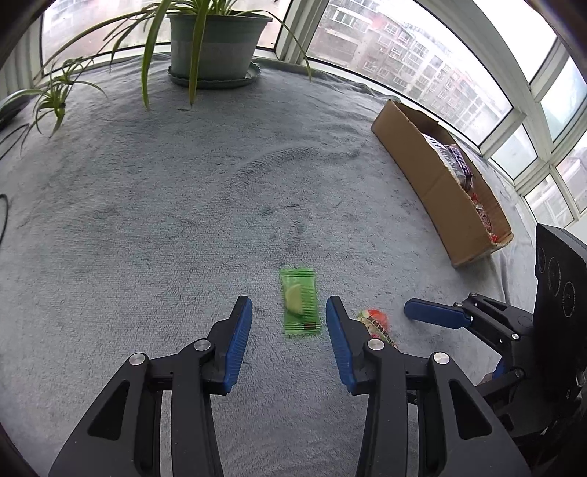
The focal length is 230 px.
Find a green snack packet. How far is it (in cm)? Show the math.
Pixel: (298, 282)
Opposite edges: (284, 302), (317, 299)
Size in the image = sqrt((317 - 284)^2 + (302 - 299)^2) = 33 px
Physical size: about 2.2 cm
Distance = focal length * physical size / size in the image = 230 * 2.2 / 33 = 15.3 cm
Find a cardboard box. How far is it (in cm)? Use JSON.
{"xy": [398, 126], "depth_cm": 25.6}
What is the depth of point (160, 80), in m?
0.235
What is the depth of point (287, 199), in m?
0.187
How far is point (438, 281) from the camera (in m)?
0.199
